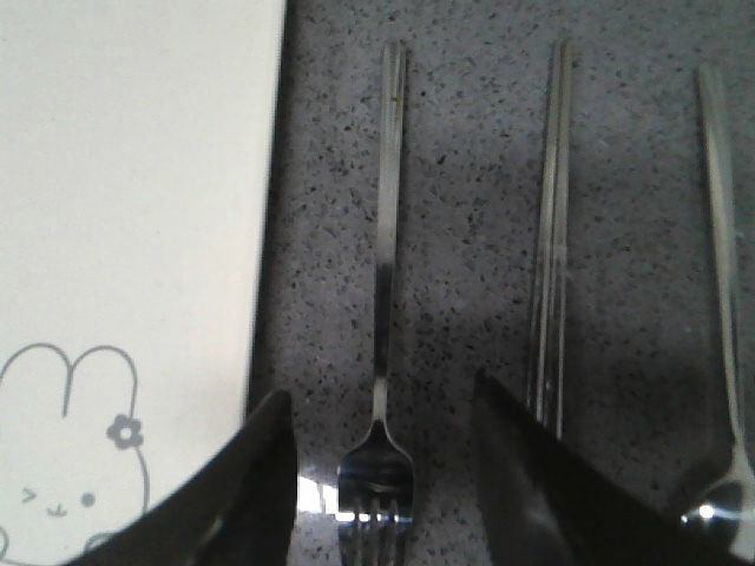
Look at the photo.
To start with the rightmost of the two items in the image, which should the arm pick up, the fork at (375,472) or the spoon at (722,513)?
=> the spoon
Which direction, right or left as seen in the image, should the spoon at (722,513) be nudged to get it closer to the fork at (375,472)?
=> left
